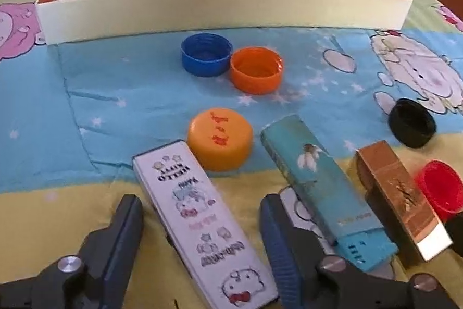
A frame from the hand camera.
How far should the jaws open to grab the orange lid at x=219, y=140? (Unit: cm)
2.8 centimetres.
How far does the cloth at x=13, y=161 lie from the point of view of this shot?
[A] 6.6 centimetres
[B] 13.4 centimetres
B
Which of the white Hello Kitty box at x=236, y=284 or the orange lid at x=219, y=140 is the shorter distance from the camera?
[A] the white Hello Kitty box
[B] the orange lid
A
